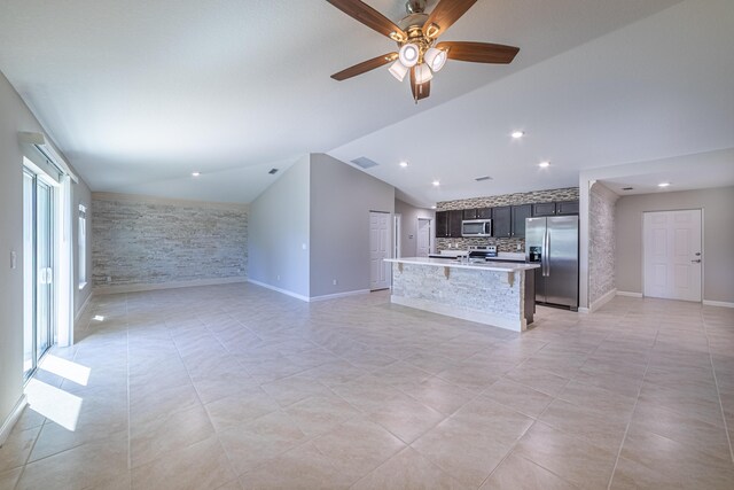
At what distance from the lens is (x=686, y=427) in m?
2.12

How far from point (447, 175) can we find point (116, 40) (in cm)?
551

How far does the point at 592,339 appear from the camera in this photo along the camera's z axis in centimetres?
396

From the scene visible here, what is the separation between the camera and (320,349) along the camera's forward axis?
11.8ft

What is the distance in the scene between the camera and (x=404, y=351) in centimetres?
350

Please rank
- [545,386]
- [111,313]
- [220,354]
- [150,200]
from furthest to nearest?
[150,200], [111,313], [220,354], [545,386]

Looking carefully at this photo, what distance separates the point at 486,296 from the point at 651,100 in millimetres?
2941

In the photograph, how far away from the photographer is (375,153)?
19.2ft

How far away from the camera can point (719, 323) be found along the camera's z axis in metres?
4.67

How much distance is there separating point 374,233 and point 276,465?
5945 millimetres

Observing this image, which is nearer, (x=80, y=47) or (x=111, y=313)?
(x=80, y=47)

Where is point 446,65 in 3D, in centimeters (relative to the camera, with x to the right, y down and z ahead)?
(70, -157, 272)

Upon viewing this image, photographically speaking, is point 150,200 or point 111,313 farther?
point 150,200

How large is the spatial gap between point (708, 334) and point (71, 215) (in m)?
8.38

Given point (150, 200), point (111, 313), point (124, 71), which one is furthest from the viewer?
point (150, 200)

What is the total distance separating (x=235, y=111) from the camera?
3.15 meters

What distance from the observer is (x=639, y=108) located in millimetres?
3436

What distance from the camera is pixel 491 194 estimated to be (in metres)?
7.14

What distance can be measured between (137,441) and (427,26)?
3.11 meters

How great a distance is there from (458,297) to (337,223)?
117 inches

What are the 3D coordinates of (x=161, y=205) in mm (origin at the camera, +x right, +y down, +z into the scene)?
(-5287, -1001, 7973)

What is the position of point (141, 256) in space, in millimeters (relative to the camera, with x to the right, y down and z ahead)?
(-5580, 284, 7688)
